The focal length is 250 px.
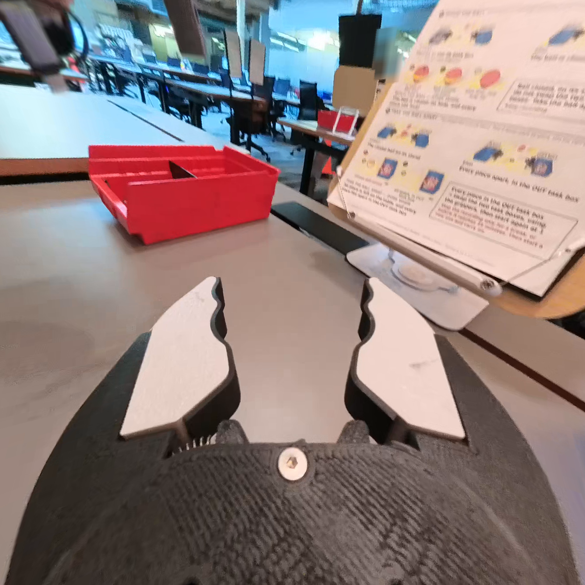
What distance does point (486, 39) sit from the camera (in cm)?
29.6

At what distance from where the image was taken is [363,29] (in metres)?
1.39

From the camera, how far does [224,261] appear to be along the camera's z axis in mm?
408

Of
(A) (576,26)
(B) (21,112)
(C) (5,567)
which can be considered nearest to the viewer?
(C) (5,567)

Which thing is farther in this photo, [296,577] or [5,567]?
[5,567]

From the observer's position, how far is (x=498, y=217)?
278mm

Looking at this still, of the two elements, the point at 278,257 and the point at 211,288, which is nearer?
the point at 211,288

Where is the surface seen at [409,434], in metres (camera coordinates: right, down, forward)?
(0.029, 0.035, 0.061)

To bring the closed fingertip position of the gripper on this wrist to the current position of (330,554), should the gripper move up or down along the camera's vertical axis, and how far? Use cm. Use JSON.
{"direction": "down", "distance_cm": 5.0}

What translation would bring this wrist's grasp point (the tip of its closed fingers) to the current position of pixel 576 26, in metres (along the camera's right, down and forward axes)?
(0.295, -0.269, 0.110)

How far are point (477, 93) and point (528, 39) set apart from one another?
2.47 inches

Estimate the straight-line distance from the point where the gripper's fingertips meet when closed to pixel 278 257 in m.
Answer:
0.30

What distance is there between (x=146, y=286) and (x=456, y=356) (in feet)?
1.18

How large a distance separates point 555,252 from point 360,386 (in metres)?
0.32

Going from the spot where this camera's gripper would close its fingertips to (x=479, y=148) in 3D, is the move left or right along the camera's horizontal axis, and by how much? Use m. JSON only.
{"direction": "right", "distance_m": 0.222}

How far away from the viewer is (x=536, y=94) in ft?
0.88

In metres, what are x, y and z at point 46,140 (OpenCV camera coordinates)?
(-0.606, -0.374, 0.605)

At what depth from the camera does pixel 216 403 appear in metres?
0.07

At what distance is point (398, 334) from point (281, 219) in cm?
54.5

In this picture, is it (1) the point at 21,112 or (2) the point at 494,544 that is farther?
(1) the point at 21,112

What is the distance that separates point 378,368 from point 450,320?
367 mm

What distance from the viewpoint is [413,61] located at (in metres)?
0.34

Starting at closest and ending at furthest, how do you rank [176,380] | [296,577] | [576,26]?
1. [296,577]
2. [176,380]
3. [576,26]

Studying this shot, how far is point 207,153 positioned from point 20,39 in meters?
0.49

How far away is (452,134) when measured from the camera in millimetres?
308

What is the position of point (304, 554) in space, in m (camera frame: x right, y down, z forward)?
(0.002, 0.042, 0.039)

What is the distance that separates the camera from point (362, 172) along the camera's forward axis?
0.37 meters
